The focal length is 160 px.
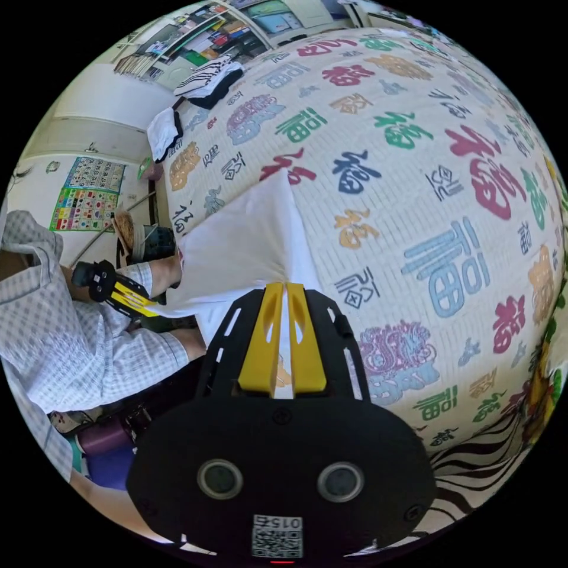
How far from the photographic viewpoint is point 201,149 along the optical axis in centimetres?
36.7

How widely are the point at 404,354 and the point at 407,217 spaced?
0.719 feet

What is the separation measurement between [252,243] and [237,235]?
1.75 inches

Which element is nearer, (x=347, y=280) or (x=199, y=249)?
(x=347, y=280)

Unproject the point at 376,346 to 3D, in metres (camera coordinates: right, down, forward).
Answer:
(0.152, 0.099, 0.241)

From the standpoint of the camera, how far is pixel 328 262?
260mm

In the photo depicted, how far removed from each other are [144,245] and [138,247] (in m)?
0.042

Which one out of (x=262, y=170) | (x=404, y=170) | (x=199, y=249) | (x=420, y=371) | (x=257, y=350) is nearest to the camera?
(x=257, y=350)

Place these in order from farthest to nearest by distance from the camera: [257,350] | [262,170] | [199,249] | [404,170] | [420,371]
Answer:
[199,249], [262,170], [420,371], [404,170], [257,350]

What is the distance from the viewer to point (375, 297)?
0.235m

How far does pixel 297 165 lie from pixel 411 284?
0.282 metres

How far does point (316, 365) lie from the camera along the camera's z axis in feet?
0.214

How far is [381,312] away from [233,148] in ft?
1.573

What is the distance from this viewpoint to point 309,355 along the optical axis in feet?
0.229

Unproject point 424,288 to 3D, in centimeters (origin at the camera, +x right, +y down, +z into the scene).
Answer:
(21.3, 0.3, 20.1)

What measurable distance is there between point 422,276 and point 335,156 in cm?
24.1

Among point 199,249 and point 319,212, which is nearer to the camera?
point 319,212

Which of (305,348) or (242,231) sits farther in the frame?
(242,231)

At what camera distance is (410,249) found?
0.666ft

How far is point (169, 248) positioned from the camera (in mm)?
1097

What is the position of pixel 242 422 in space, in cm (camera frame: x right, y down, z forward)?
(-1.3, 4.3, 4.2)

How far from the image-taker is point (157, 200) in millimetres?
1290

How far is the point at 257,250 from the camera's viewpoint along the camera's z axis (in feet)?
1.015
